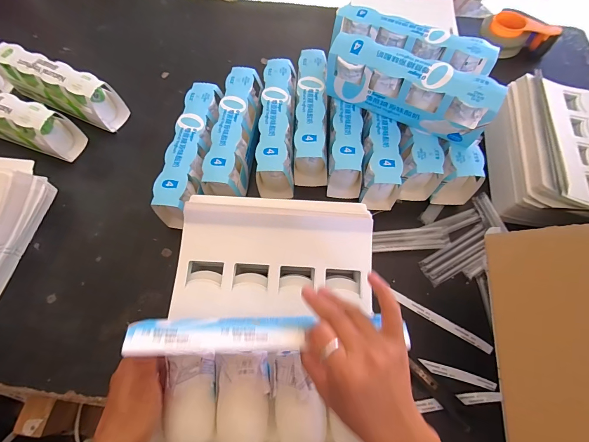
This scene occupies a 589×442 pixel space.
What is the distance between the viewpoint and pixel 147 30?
0.796 meters

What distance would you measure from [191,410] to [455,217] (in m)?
0.526

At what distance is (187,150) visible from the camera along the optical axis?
0.531 m

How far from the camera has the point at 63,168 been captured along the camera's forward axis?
2.066ft

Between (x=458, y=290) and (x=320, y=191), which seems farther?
(x=320, y=191)

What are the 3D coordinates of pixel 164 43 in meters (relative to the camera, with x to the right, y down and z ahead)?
(-0.328, -0.450, 0.781)

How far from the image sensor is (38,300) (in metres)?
0.522

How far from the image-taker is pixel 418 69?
467 mm

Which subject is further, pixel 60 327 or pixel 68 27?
pixel 68 27

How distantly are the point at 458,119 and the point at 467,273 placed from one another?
257mm

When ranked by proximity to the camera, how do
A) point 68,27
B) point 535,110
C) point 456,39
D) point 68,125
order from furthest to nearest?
1. point 68,27
2. point 68,125
3. point 535,110
4. point 456,39

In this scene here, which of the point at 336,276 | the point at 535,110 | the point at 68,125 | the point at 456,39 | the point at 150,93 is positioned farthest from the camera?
the point at 150,93

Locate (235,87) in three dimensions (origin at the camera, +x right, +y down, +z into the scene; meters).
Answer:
(-0.113, -0.257, 0.593)

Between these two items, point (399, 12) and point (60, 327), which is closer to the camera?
point (60, 327)

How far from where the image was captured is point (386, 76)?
1.572ft

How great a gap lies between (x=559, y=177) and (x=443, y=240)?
0.647 feet

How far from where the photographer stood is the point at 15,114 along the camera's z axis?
0.562 metres

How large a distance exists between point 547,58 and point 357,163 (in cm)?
61.7

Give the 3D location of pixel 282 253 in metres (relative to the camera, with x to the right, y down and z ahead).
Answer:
(-0.017, 0.046, 0.439)

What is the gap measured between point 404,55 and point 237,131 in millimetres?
297

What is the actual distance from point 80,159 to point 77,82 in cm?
15.0

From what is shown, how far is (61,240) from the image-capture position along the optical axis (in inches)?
22.32

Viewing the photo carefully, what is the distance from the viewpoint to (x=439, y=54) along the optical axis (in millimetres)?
505
